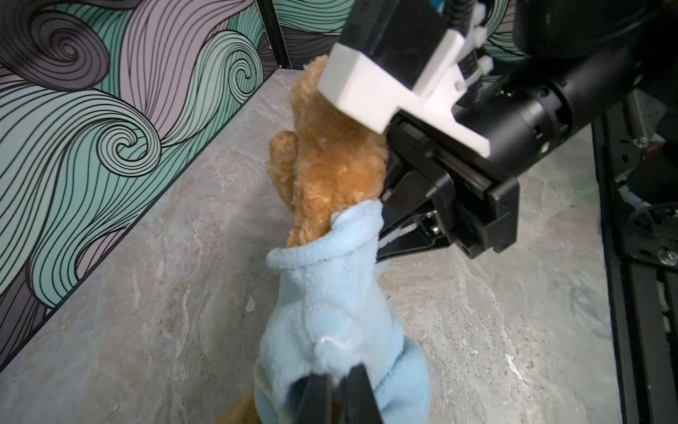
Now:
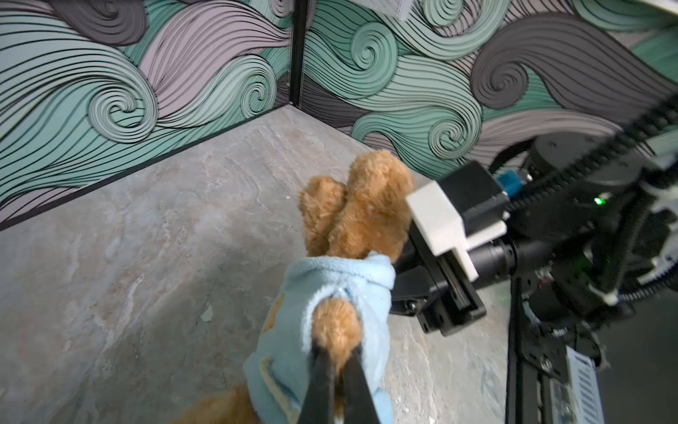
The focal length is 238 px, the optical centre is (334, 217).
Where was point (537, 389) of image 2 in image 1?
[659, 291]
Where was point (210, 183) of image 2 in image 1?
[224, 182]
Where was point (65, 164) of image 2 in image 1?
[105, 212]
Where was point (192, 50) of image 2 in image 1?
[160, 57]
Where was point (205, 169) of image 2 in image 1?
[216, 170]
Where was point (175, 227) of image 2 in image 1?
[204, 235]
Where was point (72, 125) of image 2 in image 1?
[95, 176]
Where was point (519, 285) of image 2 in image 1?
[610, 166]
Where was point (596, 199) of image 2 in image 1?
out of view
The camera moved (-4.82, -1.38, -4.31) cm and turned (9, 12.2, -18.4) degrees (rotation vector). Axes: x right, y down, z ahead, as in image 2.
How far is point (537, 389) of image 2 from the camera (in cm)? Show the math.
Same point in image 1: (659, 291)
Lens distortion: small, but non-square pixels can throw off triangulation
Depth by eye ≈ 35.1 cm
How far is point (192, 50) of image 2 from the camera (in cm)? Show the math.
Same point in image 1: (160, 57)
Lens distortion: small, but non-square pixels can throw off triangulation
Depth by eye ≈ 49.6 cm
